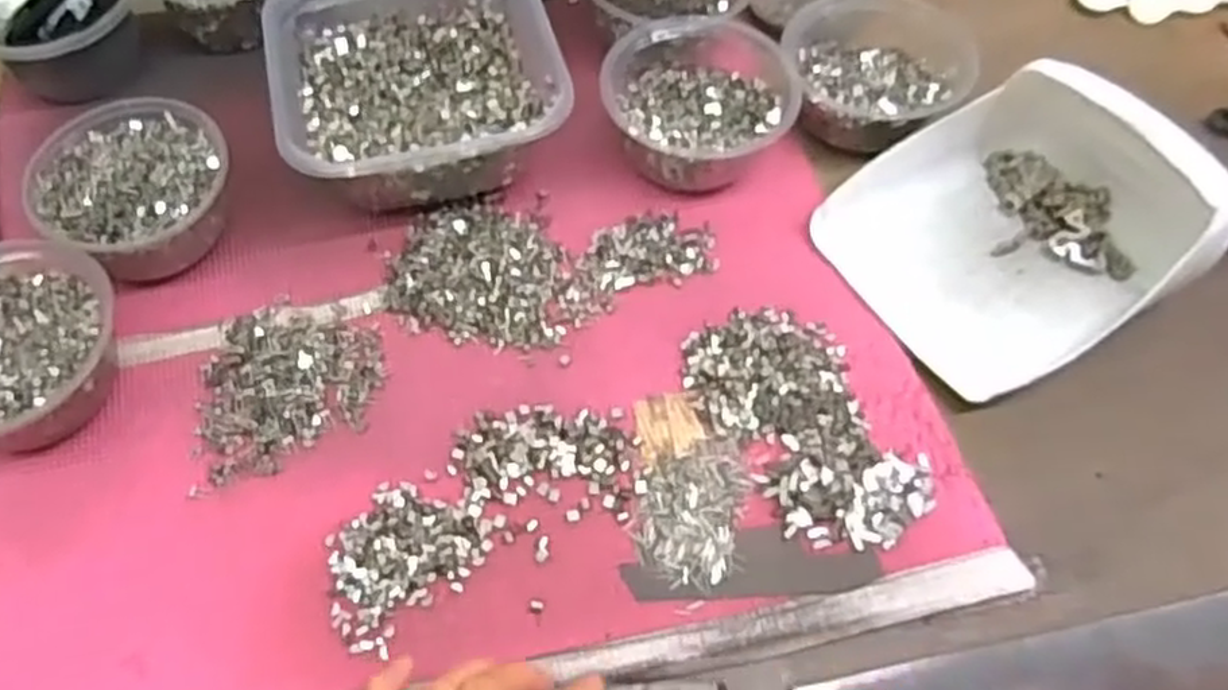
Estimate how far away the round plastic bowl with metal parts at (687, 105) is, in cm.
58.7
